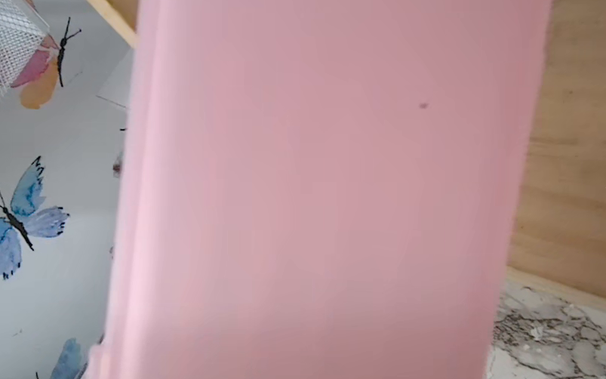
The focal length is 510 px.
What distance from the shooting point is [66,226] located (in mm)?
644

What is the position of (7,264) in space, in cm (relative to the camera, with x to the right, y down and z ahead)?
(-36.0, 8.6, 59.5)

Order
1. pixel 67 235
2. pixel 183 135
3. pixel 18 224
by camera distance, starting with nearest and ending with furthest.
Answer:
pixel 183 135 < pixel 18 224 < pixel 67 235

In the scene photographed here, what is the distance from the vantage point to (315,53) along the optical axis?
7.9 centimetres

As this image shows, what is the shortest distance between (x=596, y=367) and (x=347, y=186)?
365mm

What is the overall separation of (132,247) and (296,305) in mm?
28

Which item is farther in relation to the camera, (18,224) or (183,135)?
(18,224)

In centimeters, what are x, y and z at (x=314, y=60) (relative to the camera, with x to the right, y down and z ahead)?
(0.2, -1.8, 7.9)

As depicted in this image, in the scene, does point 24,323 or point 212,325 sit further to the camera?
point 24,323

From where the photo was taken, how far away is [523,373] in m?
0.383

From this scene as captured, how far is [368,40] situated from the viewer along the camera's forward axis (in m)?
0.080

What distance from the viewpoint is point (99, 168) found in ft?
2.188

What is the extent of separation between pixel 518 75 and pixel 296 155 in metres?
0.038

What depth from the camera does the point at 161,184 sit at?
7.8cm

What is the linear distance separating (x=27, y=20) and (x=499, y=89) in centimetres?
43.3

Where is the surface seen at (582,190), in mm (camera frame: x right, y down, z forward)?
(112, 1, 209)

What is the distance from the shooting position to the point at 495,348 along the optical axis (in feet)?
1.318

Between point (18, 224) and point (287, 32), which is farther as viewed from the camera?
point (18, 224)

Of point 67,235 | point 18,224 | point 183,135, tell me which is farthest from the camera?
point 67,235

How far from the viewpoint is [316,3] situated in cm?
7.9

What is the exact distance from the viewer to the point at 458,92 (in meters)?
0.083

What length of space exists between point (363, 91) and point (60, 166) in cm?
63.3
